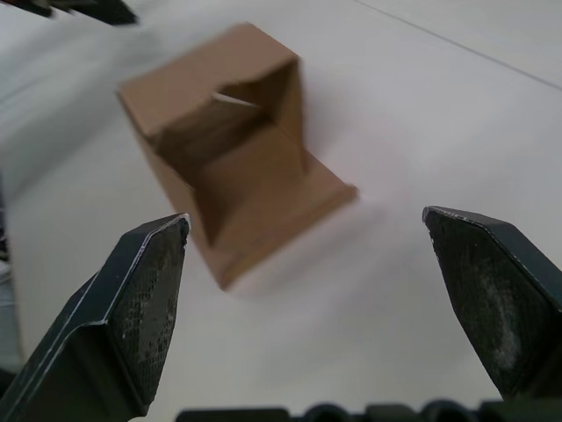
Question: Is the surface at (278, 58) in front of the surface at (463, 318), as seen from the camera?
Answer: No

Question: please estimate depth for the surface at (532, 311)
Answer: That's 60 mm.

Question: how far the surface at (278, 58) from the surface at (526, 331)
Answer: Best guess: 176 mm.

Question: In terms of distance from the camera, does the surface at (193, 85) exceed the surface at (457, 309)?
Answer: Yes

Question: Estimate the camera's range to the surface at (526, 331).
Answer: I'd estimate 61 mm.

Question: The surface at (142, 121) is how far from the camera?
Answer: The depth is 182 mm.

